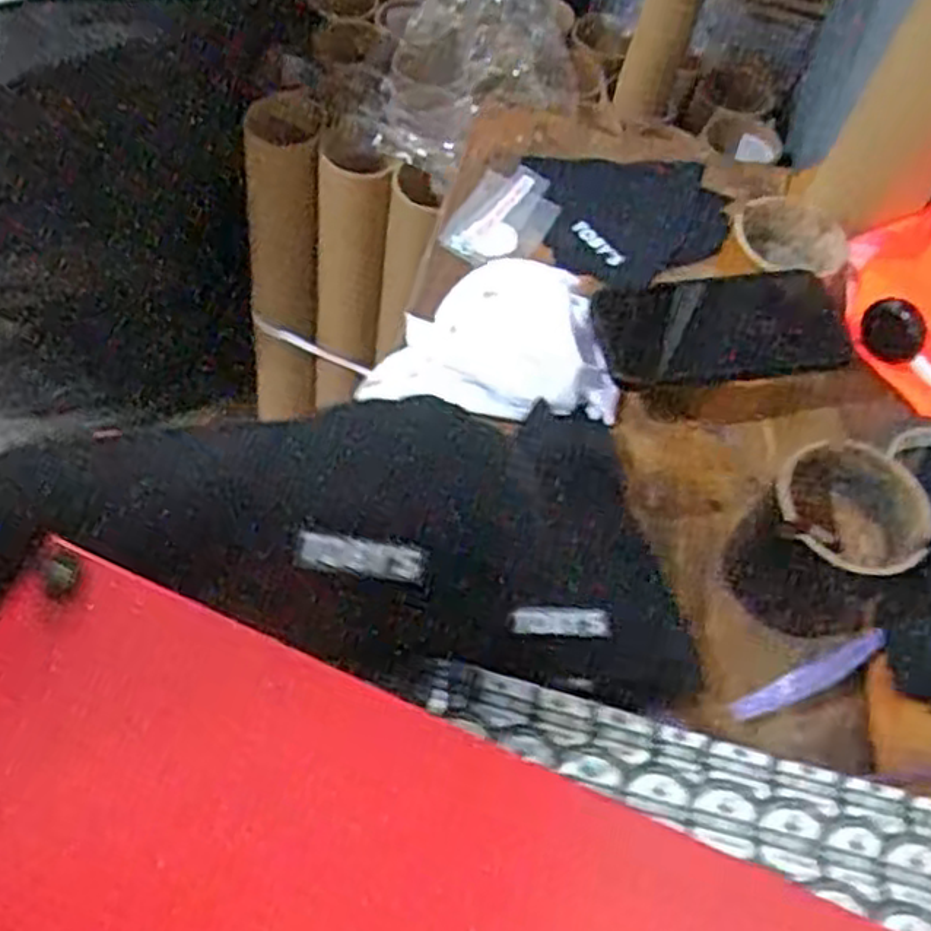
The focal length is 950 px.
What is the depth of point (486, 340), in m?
0.63
